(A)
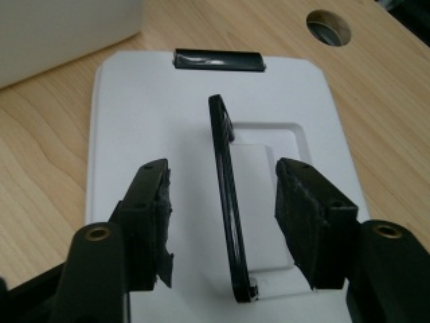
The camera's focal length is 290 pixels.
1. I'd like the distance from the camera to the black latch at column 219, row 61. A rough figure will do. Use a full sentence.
In camera coordinates, the black latch at column 219, row 61 has a depth of 22 centimeters.
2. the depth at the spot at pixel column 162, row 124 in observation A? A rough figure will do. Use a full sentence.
The spot at pixel column 162, row 124 in observation A has a depth from the camera of 19 centimeters.
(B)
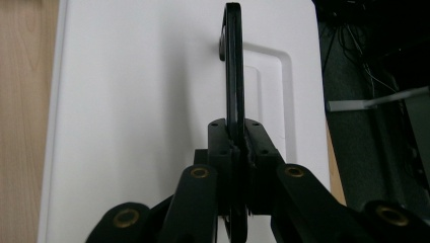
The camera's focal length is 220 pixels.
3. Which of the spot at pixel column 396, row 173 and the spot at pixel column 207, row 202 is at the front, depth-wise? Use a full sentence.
Comparing how far the spot at pixel column 396, row 173 and the spot at pixel column 207, row 202 are from the camera, the nearer is the spot at pixel column 207, row 202.
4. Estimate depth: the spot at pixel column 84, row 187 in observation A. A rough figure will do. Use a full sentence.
The depth of the spot at pixel column 84, row 187 in observation A is 19 centimeters.
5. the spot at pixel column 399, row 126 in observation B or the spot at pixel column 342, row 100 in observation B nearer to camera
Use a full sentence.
Comparing the spot at pixel column 399, row 126 in observation B with the spot at pixel column 342, row 100 in observation B, the nearer to the camera is the spot at pixel column 342, row 100 in observation B.
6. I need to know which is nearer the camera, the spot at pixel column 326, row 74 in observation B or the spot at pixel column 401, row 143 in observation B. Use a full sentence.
Between the spot at pixel column 326, row 74 in observation B and the spot at pixel column 401, row 143 in observation B, the one closer to the camera is the spot at pixel column 326, row 74 in observation B.
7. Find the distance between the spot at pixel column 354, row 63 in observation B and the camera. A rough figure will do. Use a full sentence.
The spot at pixel column 354, row 63 in observation B is at a depth of 157 centimeters.
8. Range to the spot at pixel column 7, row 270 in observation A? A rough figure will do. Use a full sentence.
The spot at pixel column 7, row 270 in observation A sits 16 centimeters from the camera.
